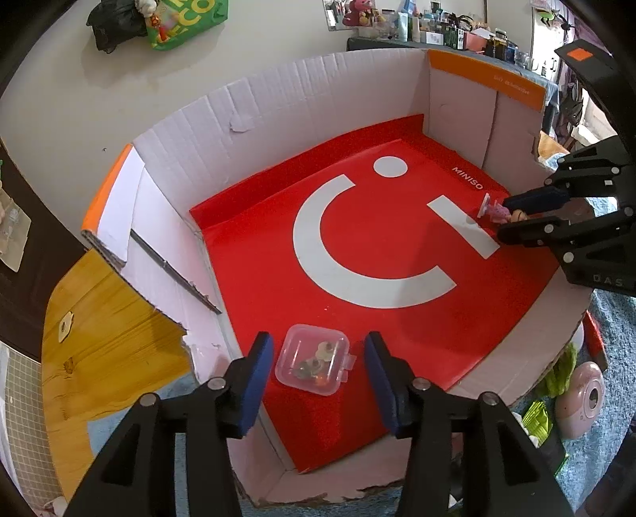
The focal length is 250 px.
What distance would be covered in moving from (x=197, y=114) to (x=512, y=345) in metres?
0.244

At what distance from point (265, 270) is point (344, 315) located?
2.55 inches

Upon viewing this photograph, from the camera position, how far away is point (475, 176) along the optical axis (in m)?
0.180

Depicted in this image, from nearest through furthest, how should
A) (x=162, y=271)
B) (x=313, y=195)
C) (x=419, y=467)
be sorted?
(x=419, y=467) → (x=162, y=271) → (x=313, y=195)

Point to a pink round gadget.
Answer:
(582, 397)

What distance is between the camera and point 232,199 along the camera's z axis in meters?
0.187

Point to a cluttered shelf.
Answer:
(437, 31)

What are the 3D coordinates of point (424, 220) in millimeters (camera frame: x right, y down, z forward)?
(79, -42, 166)

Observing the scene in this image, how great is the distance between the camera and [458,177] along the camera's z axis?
183 mm

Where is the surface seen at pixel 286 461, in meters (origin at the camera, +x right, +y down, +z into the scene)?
(-0.017, 0.100, 0.103)

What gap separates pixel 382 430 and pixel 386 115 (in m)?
0.254

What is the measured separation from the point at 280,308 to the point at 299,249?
0.046 meters

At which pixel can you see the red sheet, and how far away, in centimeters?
[357, 310], 14.0 centimeters

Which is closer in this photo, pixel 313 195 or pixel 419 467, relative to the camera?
pixel 419 467

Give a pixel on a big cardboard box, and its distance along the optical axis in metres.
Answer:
[318,99], 0.159 metres

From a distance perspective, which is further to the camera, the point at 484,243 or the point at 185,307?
the point at 484,243

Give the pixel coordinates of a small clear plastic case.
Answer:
[312, 364]

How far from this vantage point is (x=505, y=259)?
0.443 ft

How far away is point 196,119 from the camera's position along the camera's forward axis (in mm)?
128

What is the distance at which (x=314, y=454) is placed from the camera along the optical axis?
0.101 meters

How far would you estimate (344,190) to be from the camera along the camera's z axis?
19.5cm

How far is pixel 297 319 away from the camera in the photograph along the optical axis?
0.144 metres
